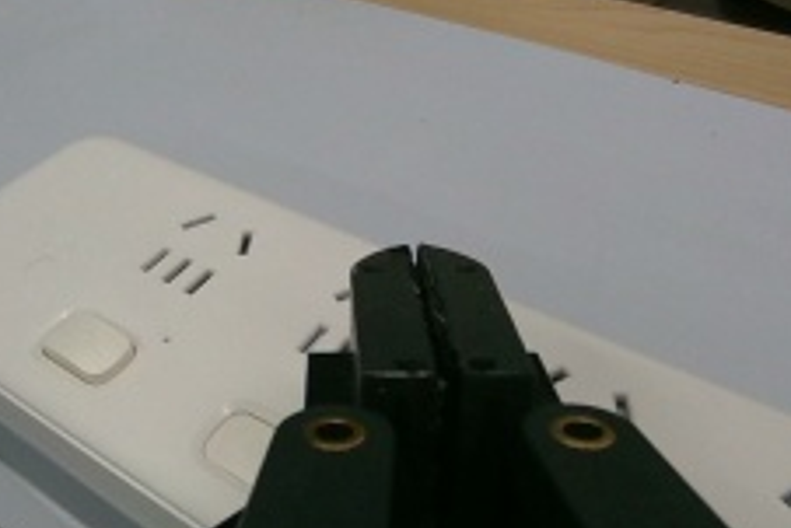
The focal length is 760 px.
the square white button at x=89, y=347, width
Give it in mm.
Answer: 11 millimetres.
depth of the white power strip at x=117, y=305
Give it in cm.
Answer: 15.2 centimetres.
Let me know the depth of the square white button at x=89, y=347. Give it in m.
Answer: 0.142 metres.
